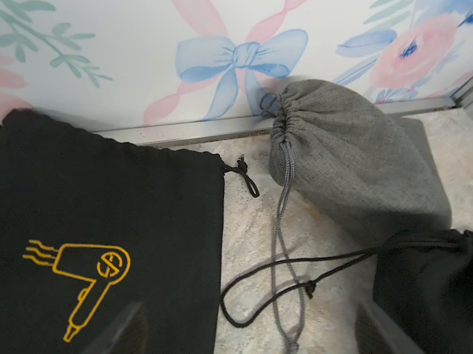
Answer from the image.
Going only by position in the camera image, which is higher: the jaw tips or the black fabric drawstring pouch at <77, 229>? The black fabric drawstring pouch at <77, 229>.
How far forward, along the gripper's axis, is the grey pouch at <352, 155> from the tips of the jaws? 162 mm.
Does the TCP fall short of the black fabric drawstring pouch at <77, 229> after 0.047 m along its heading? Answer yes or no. Yes.
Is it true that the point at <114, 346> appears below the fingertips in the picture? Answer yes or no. Yes.
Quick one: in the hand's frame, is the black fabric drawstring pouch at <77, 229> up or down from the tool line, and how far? Down by 58 mm.
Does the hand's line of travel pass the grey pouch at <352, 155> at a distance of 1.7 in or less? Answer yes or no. No.
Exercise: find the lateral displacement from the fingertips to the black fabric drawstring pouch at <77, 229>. Left by 137 mm.
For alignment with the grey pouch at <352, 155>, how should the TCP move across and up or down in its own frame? Right by 92 mm, down by 26 mm.
